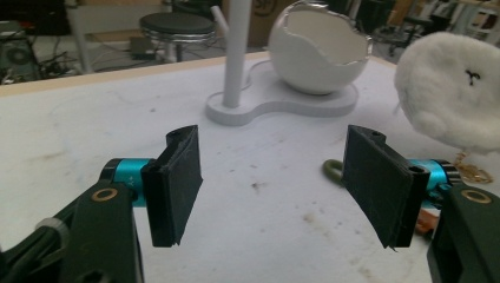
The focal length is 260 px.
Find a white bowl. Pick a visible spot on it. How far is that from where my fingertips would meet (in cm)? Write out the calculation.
Where the fingertips would meet: pixel (271, 158), depth ≈ 11.4 cm
White bowl: pixel (318, 32), depth ≈ 37.7 cm
Ahead = object depth - fingertip depth = 37.7 - 11.4 = 26.3 cm
Right of the fingertips ≈ 9.2 cm
Down from the fingertips ≈ -16.9 cm
Total distance = sqrt(ahead^2 + right^2 + down^2) = sqrt(26.3^2 + 9.2^2 + (-16.9)^2) = 32.6 cm
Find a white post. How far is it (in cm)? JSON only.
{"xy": [235, 79], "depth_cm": 28.1}
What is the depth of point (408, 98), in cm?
26.7
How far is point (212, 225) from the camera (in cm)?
18.5
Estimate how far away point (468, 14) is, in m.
3.310
